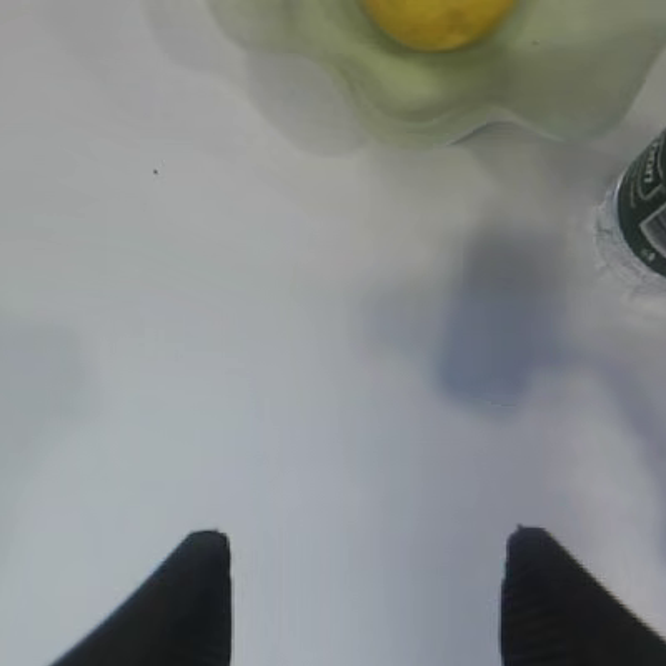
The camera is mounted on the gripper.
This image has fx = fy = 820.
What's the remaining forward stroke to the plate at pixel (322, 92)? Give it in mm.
277mm

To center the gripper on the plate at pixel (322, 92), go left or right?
left

